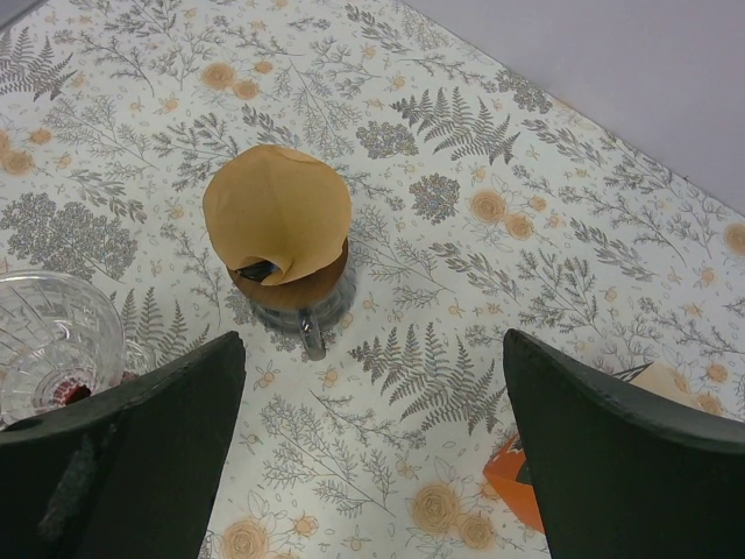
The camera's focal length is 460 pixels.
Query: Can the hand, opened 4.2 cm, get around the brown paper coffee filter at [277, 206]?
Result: No.
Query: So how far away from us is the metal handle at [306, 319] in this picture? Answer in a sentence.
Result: The z-distance from the camera to the metal handle at [306, 319] is 37.4 cm.
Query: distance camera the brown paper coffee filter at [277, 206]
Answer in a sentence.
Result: The camera is separated from the brown paper coffee filter at [277, 206] by 34.4 cm.
